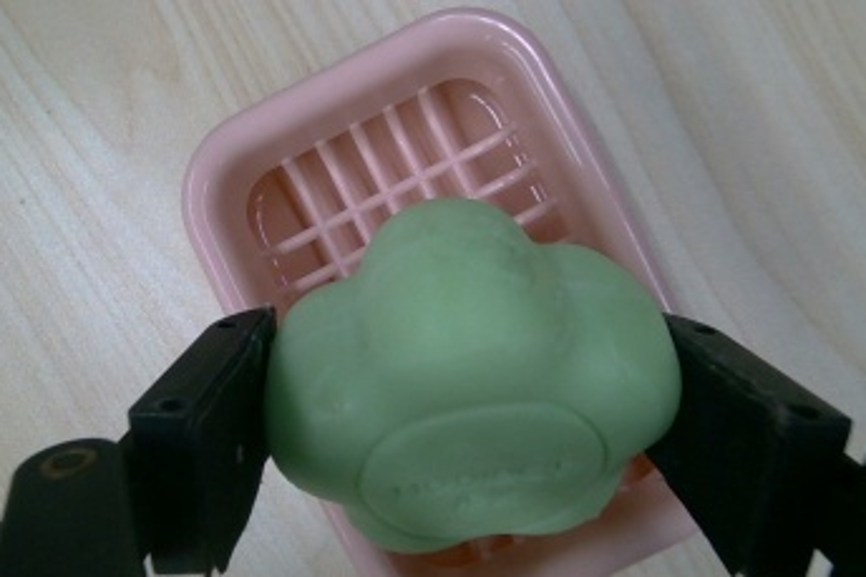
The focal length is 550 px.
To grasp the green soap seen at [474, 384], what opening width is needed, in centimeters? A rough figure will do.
5 cm

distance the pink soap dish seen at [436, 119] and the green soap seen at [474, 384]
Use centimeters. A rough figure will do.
8 cm

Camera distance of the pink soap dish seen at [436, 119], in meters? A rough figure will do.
0.13 m

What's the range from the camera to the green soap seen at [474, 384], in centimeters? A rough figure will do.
7 cm

